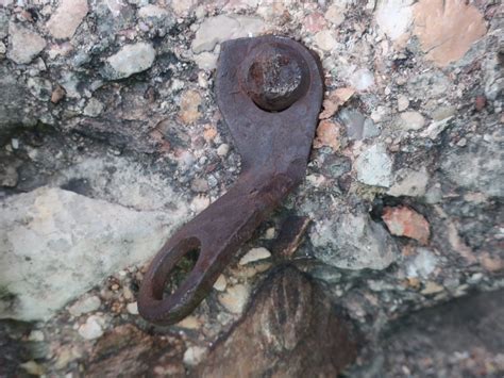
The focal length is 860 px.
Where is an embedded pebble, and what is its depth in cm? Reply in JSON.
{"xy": [130, 61], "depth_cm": 30.6}
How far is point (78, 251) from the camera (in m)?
0.31
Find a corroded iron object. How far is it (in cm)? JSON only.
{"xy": [268, 164], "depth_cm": 30.4}
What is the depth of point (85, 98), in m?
0.31
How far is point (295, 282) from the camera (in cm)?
33.0
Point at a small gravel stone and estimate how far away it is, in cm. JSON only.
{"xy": [224, 31], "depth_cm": 31.1}
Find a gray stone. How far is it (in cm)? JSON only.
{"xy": [353, 243], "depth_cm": 31.5}
